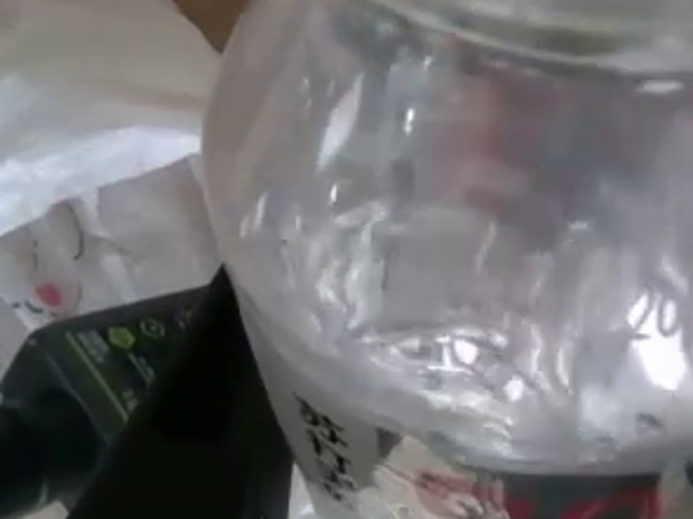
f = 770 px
Compared with the spot at pixel (8, 221), the spot at pixel (196, 19) is farther from the lens by 5 centimetres.
Of the spot at pixel (41, 447) and the spot at pixel (177, 182), the one in front from the camera's view is the spot at pixel (41, 447).
The depth of the spot at pixel (12, 196) is 25 centimetres.
The depth of the spot at pixel (73, 379) is 23 centimetres.
From the lens, the spot at pixel (85, 336) is about 24 centimetres away.
